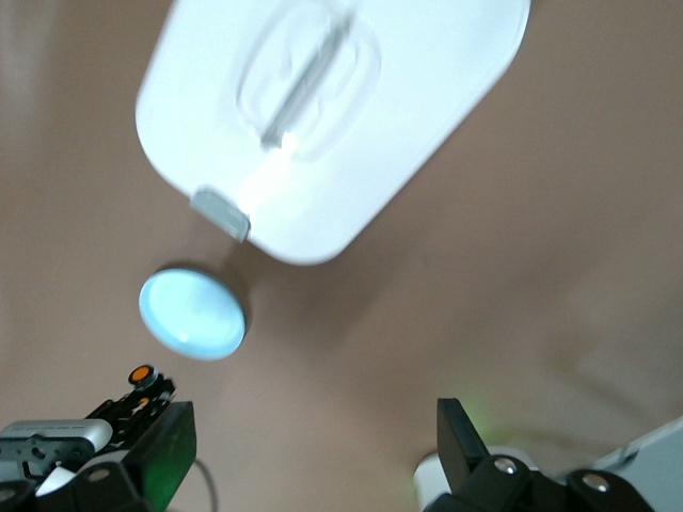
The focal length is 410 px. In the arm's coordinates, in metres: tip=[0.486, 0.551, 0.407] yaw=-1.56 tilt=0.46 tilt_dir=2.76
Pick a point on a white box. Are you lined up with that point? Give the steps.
White box: pixel (331, 117)
Going straight down, the gripper lands at: (380, 182)
Gap right in the image ≈ -0.044 m
Gap up in the image ≈ 0.056 m
Image right, in the arm's axes = (cos(yaw), sin(yaw)) = (cos(-1.56), sin(-1.56)) = (0.011, -1.000)
Image up, in the arm's axes = (-sin(yaw), cos(yaw)) = (1.000, 0.011)
Move = gap right * image right + gap up * image up = -0.044 * (0.011, -1.000) + 0.056 * (1.000, 0.011) = (0.056, 0.045) m
Target = tip + move = (0.486, 0.551) + (0.056, 0.045) = (0.542, 0.596) m
Distance to move = sqrt(0.056^2 + 0.045^2) = 0.072 m
Lined up (within 0.02 m)? 0.072 >= 0.02, so no
